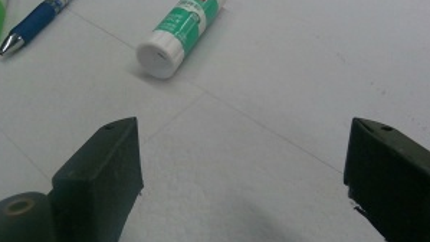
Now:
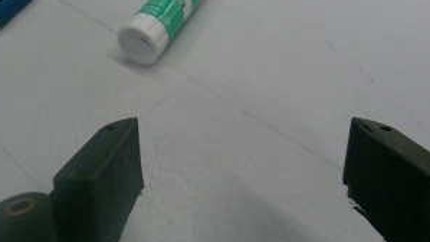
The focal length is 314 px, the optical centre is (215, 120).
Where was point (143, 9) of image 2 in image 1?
[160, 26]
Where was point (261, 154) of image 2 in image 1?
[274, 165]
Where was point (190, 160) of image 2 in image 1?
[206, 171]
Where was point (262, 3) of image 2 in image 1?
[274, 18]
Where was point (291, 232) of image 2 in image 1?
[305, 241]
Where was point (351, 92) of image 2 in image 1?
[362, 104]
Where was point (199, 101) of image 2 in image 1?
[214, 113]
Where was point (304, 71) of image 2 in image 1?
[315, 83]
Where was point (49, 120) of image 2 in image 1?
[72, 132]
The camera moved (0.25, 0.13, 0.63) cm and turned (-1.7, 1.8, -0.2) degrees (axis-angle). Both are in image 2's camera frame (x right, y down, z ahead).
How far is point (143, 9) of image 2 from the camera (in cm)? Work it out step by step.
Same point in image 1: (160, 26)
Lens distortion: small
With the camera's turn undone = (160, 26) rotated by (1.7, -1.8, 0.2) degrees = (150, 15)
Shift in x = 150 - 143 = 7 px, too small to triangulate
Depth ≈ 17.7 cm
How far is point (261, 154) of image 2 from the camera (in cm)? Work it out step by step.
Same point in image 1: (274, 165)
Lens distortion: small
With the camera's turn undone = (274, 165) rotated by (1.7, -1.8, 0.2) degrees = (264, 156)
Shift in x = 264 - 261 = 3 px, too small to triangulate
Depth ≈ 15.0 cm
